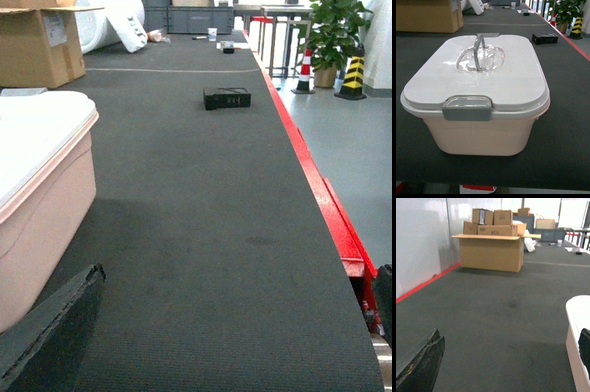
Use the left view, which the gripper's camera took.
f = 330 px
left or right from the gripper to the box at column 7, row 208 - Left.
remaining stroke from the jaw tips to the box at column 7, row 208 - 0.142 meters.
